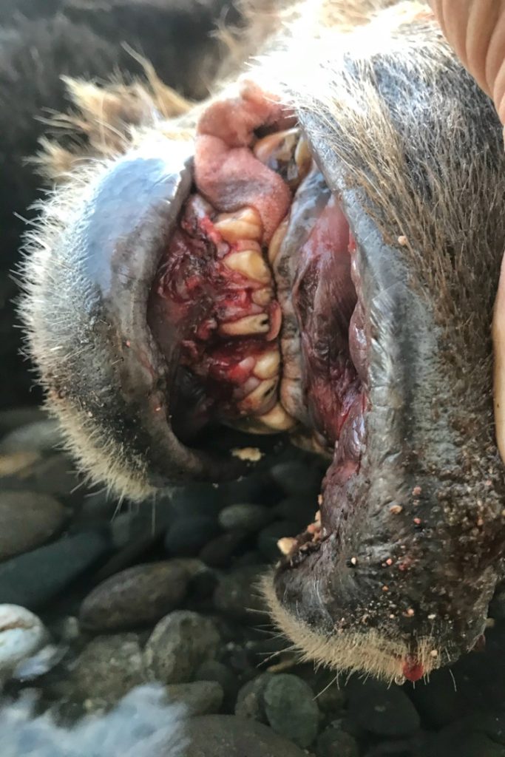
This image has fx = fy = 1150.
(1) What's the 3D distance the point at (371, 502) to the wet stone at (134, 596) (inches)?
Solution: 9.2 inches
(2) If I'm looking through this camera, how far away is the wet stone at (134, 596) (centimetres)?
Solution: 69.5 centimetres
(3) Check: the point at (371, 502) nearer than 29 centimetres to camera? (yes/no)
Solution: No
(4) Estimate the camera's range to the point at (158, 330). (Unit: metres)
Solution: 0.604 metres
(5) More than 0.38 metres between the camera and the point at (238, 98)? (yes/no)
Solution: Yes
